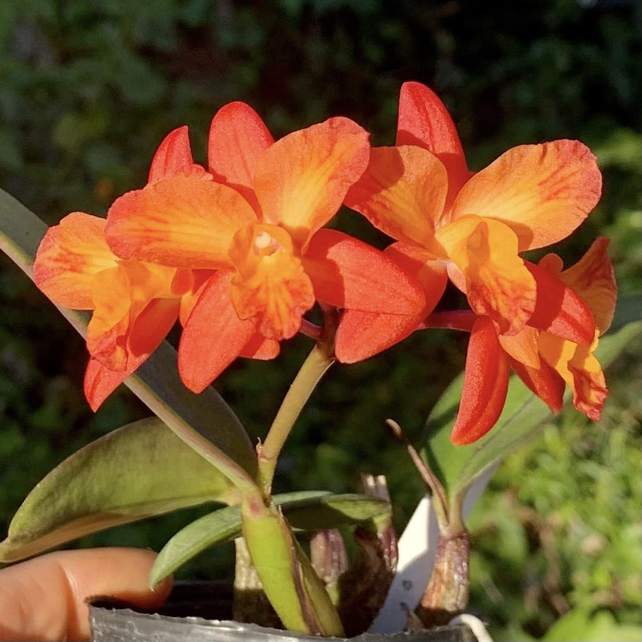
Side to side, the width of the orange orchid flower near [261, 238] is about two inches.
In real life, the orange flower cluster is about five inches long.
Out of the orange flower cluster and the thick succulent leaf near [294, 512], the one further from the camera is the thick succulent leaf.
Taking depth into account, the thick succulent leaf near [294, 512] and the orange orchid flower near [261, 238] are three inches apart.
